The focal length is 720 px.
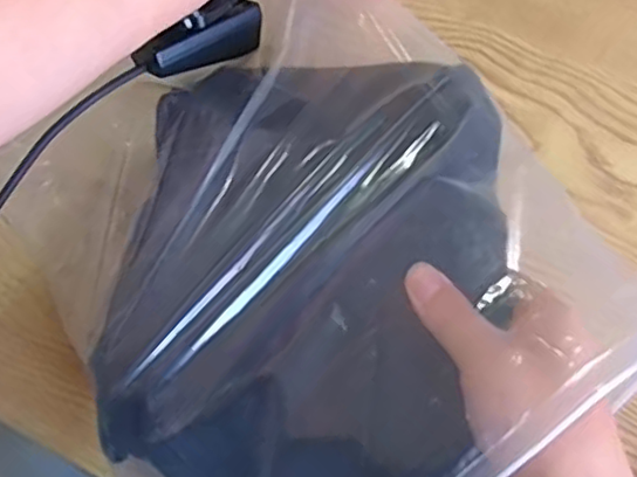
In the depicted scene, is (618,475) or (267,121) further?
(267,121)

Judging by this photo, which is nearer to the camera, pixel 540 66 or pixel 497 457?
pixel 497 457

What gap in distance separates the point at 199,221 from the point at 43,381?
0.14 meters

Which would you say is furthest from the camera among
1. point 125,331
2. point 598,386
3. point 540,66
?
point 540,66

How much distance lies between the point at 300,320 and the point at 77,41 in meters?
0.14

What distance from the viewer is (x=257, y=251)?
319mm

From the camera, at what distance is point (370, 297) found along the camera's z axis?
0.32 m

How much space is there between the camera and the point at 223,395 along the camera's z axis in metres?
0.31

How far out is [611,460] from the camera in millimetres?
271

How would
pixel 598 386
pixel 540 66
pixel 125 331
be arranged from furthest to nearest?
1. pixel 540 66
2. pixel 125 331
3. pixel 598 386

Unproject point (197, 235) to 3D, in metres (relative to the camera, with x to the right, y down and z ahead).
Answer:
(-0.056, -0.002, 0.330)

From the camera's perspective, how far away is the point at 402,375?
0.32 m

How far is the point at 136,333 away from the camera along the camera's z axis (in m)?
0.32

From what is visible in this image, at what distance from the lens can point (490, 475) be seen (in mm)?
250

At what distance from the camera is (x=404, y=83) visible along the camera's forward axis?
13.50 inches

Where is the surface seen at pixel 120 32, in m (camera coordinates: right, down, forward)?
(-0.082, -0.085, 0.289)

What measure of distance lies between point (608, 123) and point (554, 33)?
0.238 feet

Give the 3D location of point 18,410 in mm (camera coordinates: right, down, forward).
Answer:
(-161, 91, 387)

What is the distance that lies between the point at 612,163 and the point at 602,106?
4.0cm

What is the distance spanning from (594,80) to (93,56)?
0.33 meters

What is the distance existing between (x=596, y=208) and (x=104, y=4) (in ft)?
0.99

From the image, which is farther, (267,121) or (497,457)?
(267,121)

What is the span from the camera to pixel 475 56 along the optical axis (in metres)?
0.47
